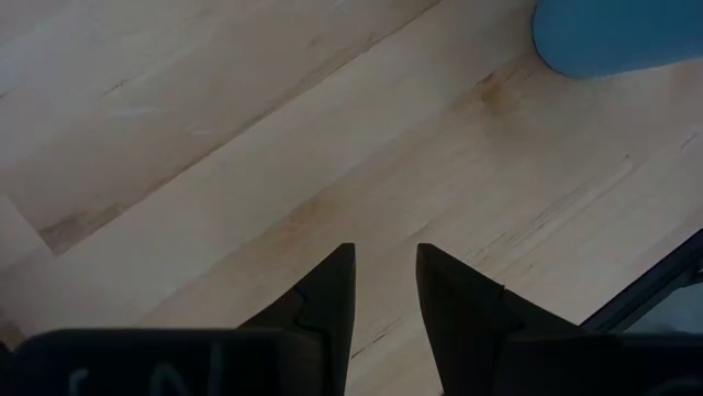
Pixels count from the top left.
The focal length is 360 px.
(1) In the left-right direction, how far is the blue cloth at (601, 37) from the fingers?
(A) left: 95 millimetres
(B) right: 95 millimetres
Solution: B
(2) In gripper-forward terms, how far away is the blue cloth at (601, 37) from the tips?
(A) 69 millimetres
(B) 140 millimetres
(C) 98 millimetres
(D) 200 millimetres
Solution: A
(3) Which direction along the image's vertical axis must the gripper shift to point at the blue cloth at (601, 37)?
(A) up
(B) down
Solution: A
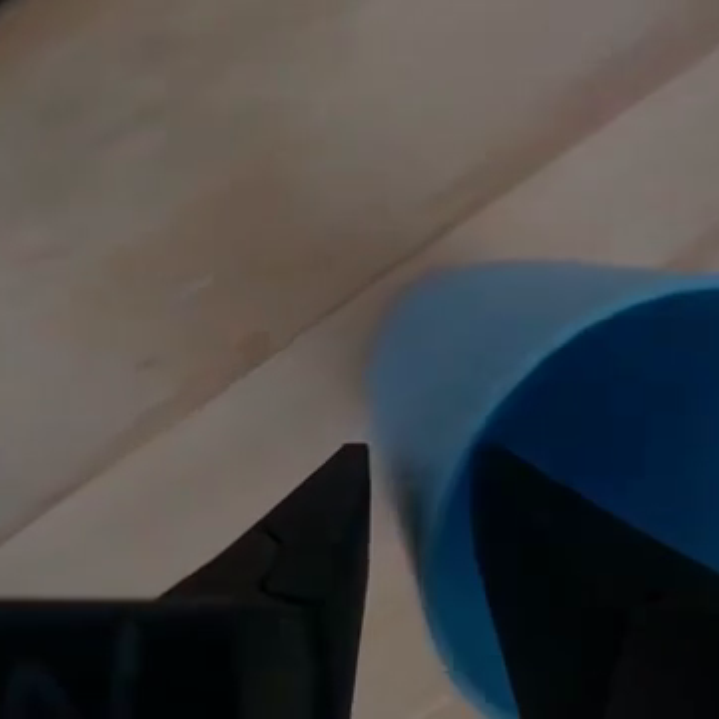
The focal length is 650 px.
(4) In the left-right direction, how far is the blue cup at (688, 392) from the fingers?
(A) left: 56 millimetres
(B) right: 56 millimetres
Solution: B
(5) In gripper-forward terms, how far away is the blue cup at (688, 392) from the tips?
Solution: 24 millimetres
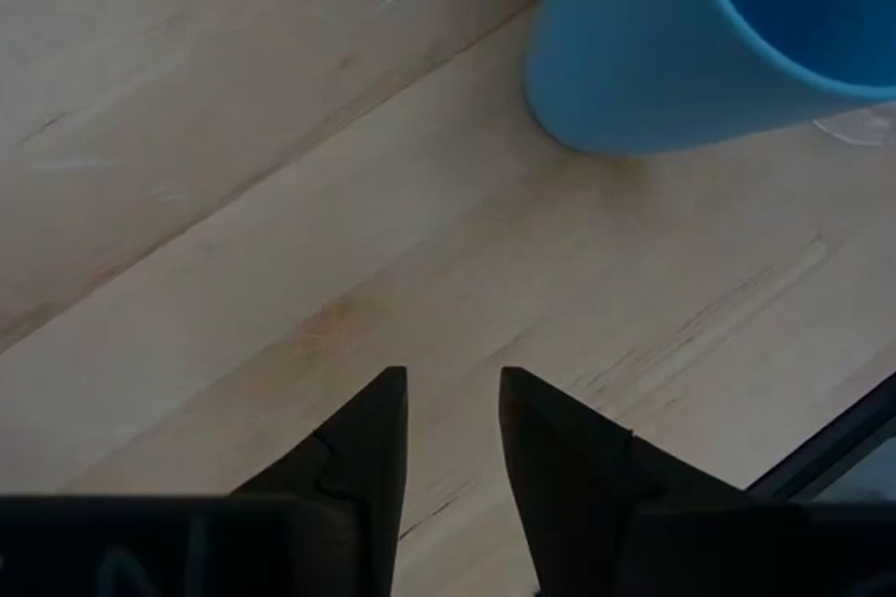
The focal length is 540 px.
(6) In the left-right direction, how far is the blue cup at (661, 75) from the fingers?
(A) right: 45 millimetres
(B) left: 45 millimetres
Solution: A
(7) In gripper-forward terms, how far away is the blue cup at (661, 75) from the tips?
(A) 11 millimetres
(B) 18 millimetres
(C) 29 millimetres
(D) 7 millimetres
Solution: C
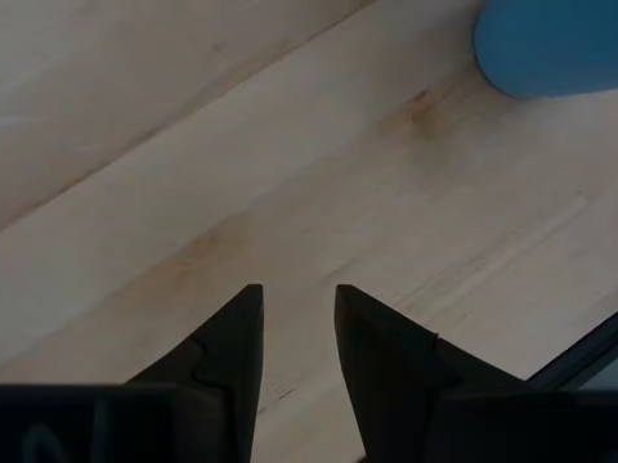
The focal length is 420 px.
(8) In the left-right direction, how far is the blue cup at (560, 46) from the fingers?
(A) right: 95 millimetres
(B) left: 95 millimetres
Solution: A
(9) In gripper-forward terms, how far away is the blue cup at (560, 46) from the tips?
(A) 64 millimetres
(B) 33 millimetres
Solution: A
